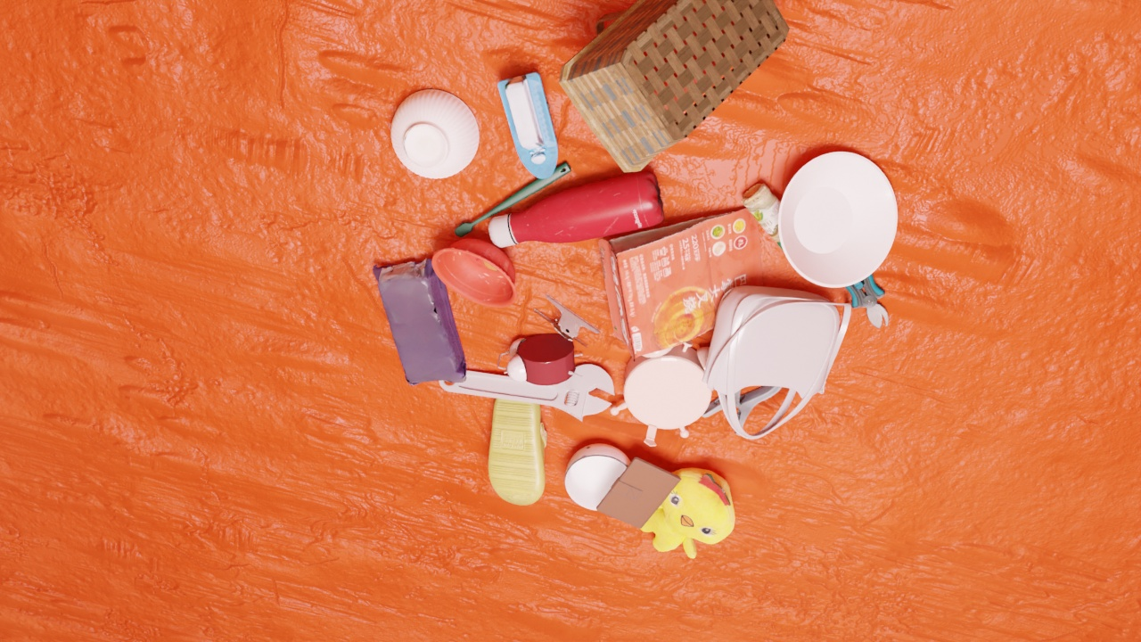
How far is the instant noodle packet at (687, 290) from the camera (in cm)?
112.8
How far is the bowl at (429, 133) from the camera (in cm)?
107.6
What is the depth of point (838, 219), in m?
1.058
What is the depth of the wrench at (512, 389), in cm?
125.6
